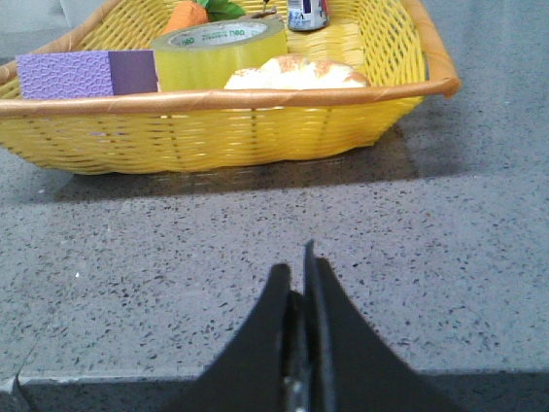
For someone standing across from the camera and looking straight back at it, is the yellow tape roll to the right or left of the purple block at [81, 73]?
left

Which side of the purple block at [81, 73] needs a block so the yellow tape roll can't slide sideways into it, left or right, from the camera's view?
right

